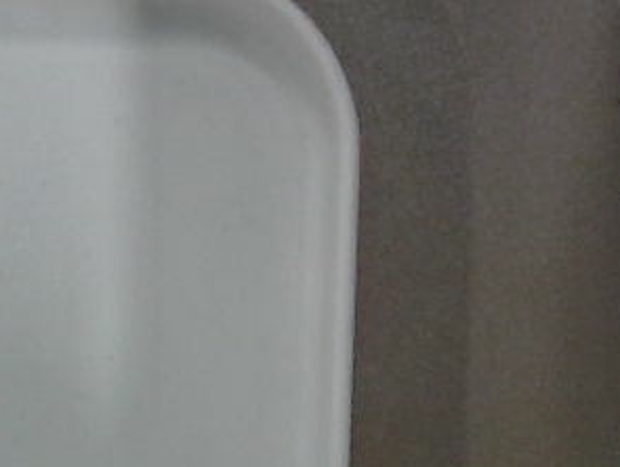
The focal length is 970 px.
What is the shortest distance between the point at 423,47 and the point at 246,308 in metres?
0.058

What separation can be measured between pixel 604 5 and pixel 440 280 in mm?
58

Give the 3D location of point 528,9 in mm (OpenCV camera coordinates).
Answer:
(40, -41, 180)

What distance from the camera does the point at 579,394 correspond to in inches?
6.80

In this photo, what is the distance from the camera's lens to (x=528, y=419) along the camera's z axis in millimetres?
173

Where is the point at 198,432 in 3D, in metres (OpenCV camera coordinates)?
(-0.020, 0.036, 0.176)

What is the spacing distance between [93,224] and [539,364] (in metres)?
0.085

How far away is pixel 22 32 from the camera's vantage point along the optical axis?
0.605 feet

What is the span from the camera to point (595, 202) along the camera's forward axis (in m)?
0.176

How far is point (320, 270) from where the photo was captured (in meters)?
0.177

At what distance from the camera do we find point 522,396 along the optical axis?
17.3 centimetres

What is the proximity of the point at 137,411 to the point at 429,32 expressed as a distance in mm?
88

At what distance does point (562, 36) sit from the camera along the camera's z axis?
0.179 metres

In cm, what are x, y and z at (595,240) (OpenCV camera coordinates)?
(5.2, 0.1, 17.5)

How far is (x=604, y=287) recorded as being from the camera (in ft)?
0.572

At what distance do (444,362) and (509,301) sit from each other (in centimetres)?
1.6

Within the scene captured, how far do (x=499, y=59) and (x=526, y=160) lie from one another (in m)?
0.019

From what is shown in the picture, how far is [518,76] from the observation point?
179 millimetres
